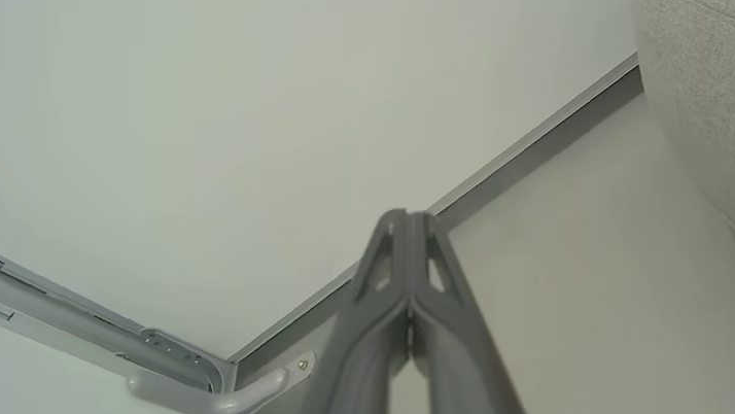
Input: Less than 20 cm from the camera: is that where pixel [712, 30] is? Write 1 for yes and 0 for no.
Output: 0
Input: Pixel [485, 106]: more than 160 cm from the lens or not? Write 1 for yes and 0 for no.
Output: 0
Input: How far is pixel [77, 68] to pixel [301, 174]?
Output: Looks like 30.6 cm.
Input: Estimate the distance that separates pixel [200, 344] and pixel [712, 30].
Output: Estimated: 90.0 cm.
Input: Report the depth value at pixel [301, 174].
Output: I'd say 73.3 cm.
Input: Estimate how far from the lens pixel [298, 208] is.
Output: 77.0 cm.
